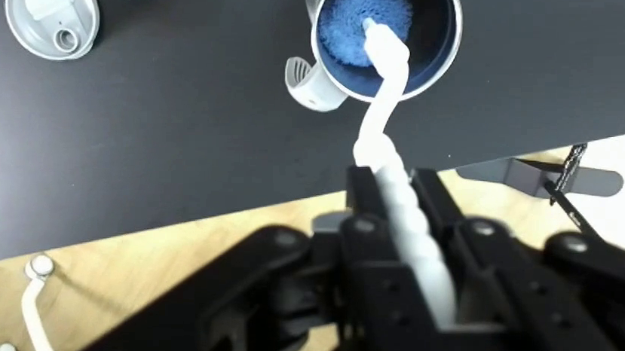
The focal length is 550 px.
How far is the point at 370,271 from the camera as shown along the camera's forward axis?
104 mm

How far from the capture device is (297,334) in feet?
0.411

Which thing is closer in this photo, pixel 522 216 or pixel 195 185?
pixel 195 185

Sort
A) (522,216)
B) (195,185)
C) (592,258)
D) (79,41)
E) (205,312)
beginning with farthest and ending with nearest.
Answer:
(522,216), (195,185), (79,41), (592,258), (205,312)

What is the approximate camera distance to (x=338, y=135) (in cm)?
59.6

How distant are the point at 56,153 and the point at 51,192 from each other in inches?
2.06

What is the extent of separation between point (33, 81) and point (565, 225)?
1.480 meters

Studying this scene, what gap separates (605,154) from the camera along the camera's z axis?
1.505 m

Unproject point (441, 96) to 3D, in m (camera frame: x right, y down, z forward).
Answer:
(0.134, -0.082, 0.576)

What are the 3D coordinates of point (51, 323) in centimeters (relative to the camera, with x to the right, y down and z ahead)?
(-82.5, 46.7, 175.2)

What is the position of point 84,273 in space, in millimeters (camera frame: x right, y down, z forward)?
(-687, 293, 1664)

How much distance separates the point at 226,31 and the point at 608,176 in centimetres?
128.9

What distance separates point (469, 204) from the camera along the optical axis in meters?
1.574

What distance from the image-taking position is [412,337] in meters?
0.087

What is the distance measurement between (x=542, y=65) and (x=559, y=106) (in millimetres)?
52

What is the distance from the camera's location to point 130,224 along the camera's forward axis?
0.645 m

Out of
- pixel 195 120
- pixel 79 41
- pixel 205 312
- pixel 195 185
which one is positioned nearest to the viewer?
pixel 205 312

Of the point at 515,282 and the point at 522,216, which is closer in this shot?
the point at 515,282

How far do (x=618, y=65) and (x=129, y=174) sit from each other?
52.9 centimetres

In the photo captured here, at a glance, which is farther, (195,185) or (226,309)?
(195,185)

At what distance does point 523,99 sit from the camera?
580 mm

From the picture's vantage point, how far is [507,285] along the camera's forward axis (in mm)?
102

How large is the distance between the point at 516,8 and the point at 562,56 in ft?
0.238
